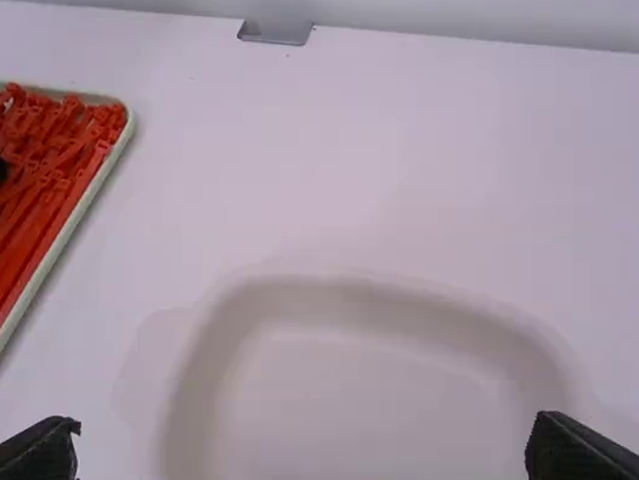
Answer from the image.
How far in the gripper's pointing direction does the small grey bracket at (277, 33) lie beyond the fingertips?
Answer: roughly 411 millimetres
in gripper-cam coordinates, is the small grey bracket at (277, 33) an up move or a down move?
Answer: up
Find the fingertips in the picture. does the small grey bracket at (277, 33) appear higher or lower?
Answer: higher
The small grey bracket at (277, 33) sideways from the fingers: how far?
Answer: left: 25 millimetres
